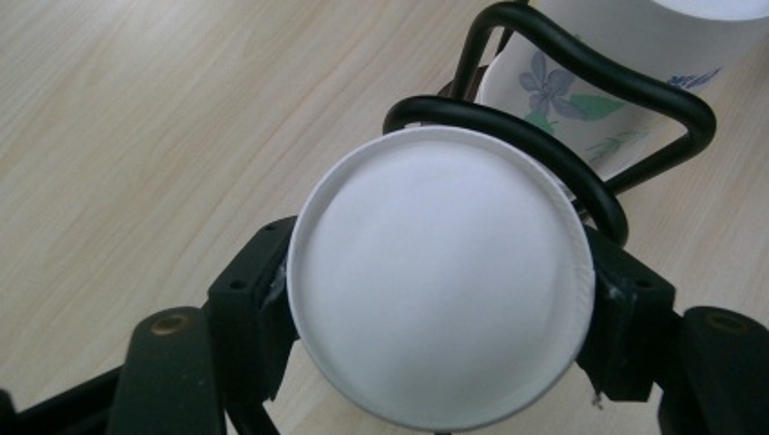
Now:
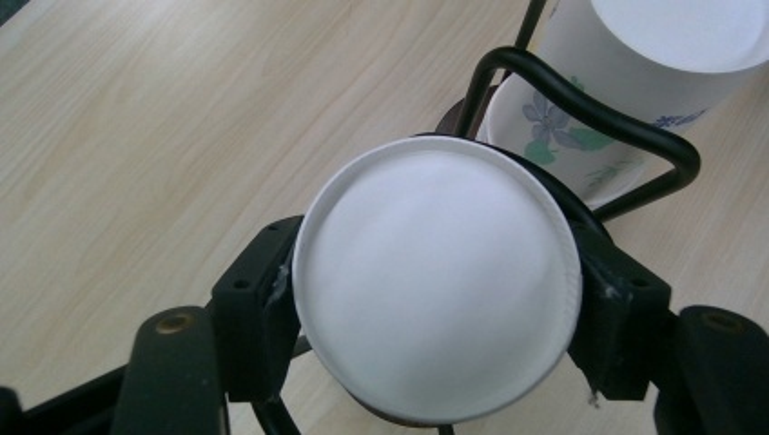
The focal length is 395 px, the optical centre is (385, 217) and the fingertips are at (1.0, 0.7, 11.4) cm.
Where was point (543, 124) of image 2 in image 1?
[541, 93]
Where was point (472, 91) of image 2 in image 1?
[467, 52]
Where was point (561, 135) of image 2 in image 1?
[561, 103]
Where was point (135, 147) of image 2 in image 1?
[108, 131]
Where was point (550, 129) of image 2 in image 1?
[549, 98]
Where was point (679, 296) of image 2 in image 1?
[678, 281]
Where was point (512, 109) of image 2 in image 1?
[508, 80]
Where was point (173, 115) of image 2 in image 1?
[149, 97]
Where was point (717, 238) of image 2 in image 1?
[716, 220]
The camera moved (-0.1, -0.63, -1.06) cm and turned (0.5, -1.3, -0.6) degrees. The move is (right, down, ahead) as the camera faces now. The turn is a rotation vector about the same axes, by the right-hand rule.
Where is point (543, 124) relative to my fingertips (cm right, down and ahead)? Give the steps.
Same point in image 1: (541, 93)
Lens distortion: small
With the camera's turn undone = (541, 93) rotated by (-0.5, 1.3, 0.6) degrees = (552, 97)
Disparity in y = 97 − 124 = -27 px
Pixels from centre = 97 − 217 = -120 px
Depth = (focal length × move down − pixels from centre × move ahead) ÷ disparity = (395 × (-0.63) − (-120) × (-1.06)) ÷ (-27) = (-248.85 − 127.2) ÷ (-27) = -376.05 ÷ (-27) = 13.9 cm
Right of the camera = (x − centre x) × depth ÷ focal length = (543 − 385) × 13.9 ÷ 395 = 5.6 cm
Down from the camera = (y − centre y) × depth ÷ focal length = (124 − 217) × 13.9 ÷ 395 = -3.3 cm
From the fingertips = (right, down, depth) − fingertips = (5.6, -3.3, 13.9) − (1.0, 0.7, 11.4) = (4.6, -4.0, 2.5) cm
Would closing now pinch that exact spot? no
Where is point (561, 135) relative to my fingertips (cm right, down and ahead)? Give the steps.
Same point in image 1: (561, 103)
Lens distortion: small
With the camera's turn undone = (561, 103) rotated by (-0.5, 1.3, 0.6) degrees = (573, 107)
Disparity in y = 107 − 135 = -28 px
Pixels from centre = 107 − 217 = -110 px
Depth = (focal length × move down − pixels from centre × move ahead) ÷ disparity = (395 × (-0.63) − (-110) × (-1.06)) ÷ (-28) = (-248.85 − 116.6) ÷ (-28) = -365.45 ÷ (-28) = 13.1 cm
Right of the camera = (x − centre x) × depth ÷ focal length = (561 − 385) × 13.1 ÷ 395 = 5.8 cm
Down from the camera = (y − centre y) × depth ÷ focal length = (135 − 217) × 13.1 ÷ 395 = -2.7 cm
From the fingertips = (right, down, depth) − fingertips = (5.8, -2.7, 13.1) − (1.0, 0.7, 11.4) = (4.8, -3.4, 1.7) cm
Would closing now pinch that exact spot? no
